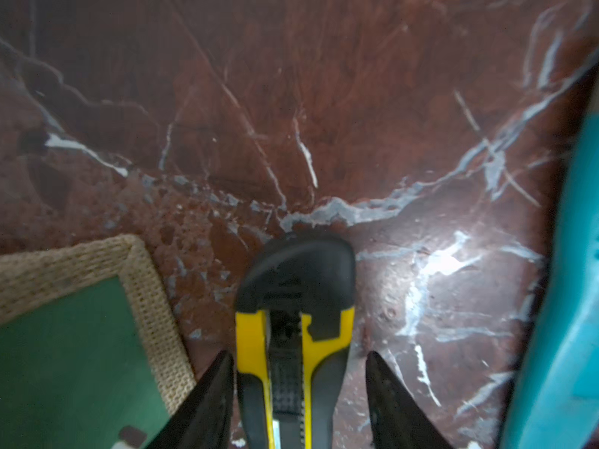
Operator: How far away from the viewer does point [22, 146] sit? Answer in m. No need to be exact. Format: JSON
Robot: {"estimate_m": 0.08}
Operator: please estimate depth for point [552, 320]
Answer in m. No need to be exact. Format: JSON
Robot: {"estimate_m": 0.08}
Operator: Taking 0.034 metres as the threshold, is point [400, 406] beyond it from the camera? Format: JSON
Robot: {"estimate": true}
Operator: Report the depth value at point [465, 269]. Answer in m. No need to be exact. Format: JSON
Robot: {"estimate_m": 0.09}
